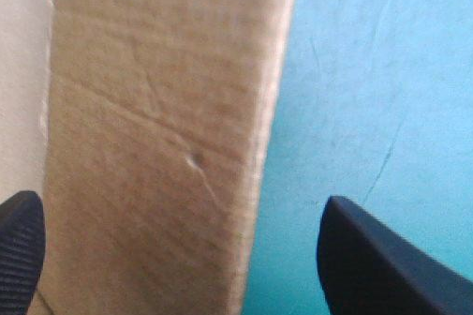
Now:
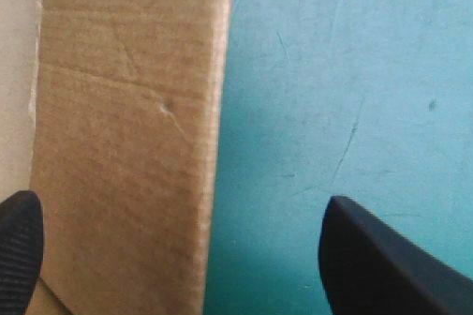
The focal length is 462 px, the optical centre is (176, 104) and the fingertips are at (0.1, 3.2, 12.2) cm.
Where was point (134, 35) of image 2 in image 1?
[158, 61]
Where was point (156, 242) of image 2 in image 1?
[178, 313]
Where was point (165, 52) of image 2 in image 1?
[195, 91]
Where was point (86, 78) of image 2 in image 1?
[101, 102]
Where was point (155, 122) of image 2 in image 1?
[181, 175]
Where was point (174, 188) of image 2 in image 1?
[201, 259]
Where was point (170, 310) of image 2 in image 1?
out of view
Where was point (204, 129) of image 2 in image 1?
[242, 199]
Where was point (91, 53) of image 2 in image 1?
[107, 73]
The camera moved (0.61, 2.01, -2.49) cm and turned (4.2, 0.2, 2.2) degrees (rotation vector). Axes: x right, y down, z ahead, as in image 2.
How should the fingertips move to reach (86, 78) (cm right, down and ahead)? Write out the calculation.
In image 1: (101, 102)
Lens distortion: small
Without the rotation = (101, 102) rotated by (-4.2, -0.2, -2.2) degrees = (100, 139)
Parallax in y = 139 − 78 = 61 px
Pixels from centre = 139 − 104 = 35 px
Depth = (focal length × move down − pixels from centre × move ahead) ÷ parallax = (462 × 2.01 − 35 × (-2.49)) ÷ 61 = (928.62 − (-87.15)) ÷ 61 = 1015.77 ÷ 61 = 16.7 cm
Right of the camera = (x − centre x) × depth ÷ focal length = (86 − 176) × 16.7 ÷ 462 = -3.3 cm
Down from the camera = (y − centre y) × depth ÷ focal length = (78 − 104) × 16.7 ÷ 462 = -0.9 cm
From the fingertips = (right, down, depth) − fingertips = (-3.3, -0.9, 16.7) − (0.1, 3.2, 12.2) = (-3.4, -4.1, 4.5) cm
Between the fingers? no
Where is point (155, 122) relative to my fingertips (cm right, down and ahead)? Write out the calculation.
In image 1: (181, 175)
Lens distortion: small
Without the rotation = (181, 175) rotated by (-4.2, -0.2, -2.2) degrees = (183, 210)
Parallax in y = 210 − 122 = 88 px
Pixels from centre = 210 − 104 = 106 px
Depth = (focal length × move down − pixels from centre × move ahead) ÷ parallax = (462 × 2.01 − 106 × (-2.49)) ÷ 88 = (928.62 − (-263.94)) ÷ 88 = 1192.56 ÷ 88 = 13.6 cm
Right of the camera = (x − centre x) × depth ÷ focal length = (155 − 176) × 13.6 ÷ 462 = -0.6 cm
Down from the camera = (y − centre y) × depth ÷ focal length = (122 − 104) × 13.6 ÷ 462 = 0.5 cm
From the fingertips = (right, down, depth) − fingertips = (-0.6, 0.5, 13.6) − (0.1, 3.2, 12.2) = (-0.7, -2.7, 1.4) cm
Between the fingers? no
